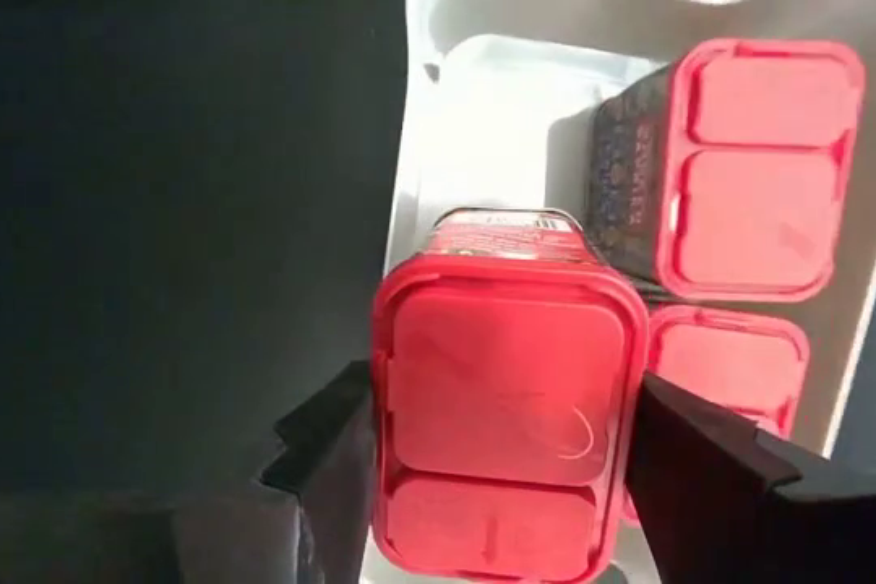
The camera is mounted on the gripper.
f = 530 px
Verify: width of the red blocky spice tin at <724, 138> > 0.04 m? Yes
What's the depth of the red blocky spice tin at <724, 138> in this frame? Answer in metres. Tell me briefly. Looks like 0.139 m.
